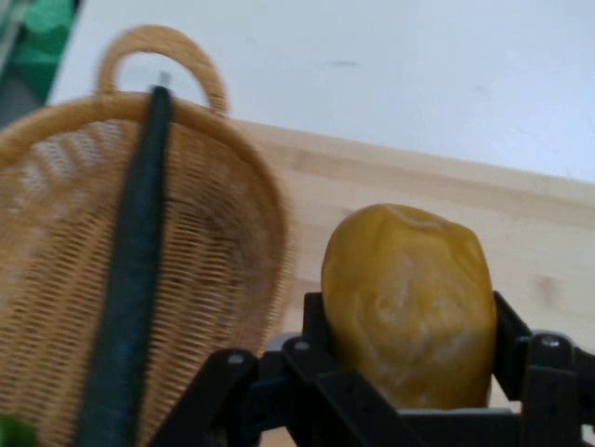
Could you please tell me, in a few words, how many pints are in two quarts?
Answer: Four pints
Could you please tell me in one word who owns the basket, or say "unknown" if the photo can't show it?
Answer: Unknown
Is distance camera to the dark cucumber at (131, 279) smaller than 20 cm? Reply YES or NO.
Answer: NO
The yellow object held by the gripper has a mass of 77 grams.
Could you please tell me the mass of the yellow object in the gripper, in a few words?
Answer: 77 grams
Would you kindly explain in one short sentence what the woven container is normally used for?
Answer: It is normally used for holding or carrying things such as fruit and vegetables.
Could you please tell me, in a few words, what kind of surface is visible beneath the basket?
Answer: A light wooden surface
